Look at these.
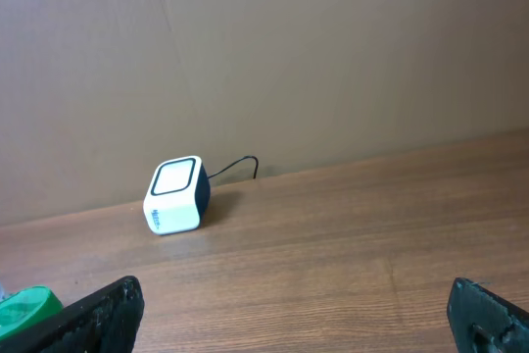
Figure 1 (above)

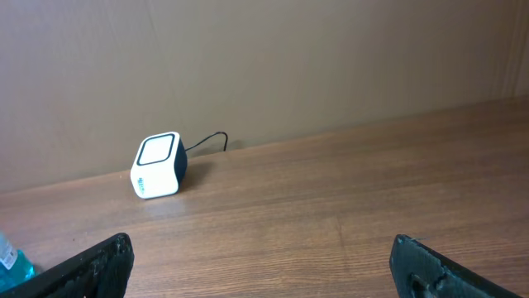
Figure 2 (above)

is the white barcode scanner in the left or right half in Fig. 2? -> left
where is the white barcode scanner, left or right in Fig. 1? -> left
